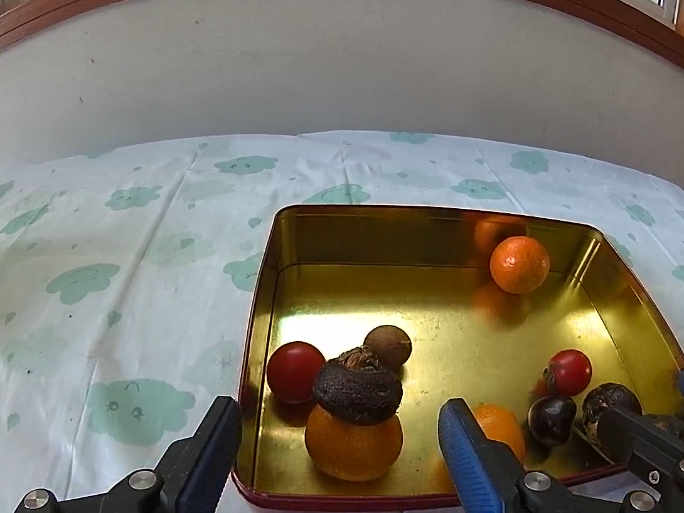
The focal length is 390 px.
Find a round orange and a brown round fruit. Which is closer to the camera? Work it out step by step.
Round orange: pixel (519, 261), depth ≈ 23.2 cm
Brown round fruit: pixel (390, 343), depth ≈ 19.6 cm
Depths: 19.6 < 23.2
Closer to the camera: brown round fruit
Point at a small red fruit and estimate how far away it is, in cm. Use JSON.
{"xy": [568, 372], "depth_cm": 18.3}
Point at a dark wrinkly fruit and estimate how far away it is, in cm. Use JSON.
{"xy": [550, 417], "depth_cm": 16.6}
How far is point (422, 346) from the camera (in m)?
0.22
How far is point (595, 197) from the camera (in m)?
0.39
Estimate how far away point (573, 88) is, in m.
0.49
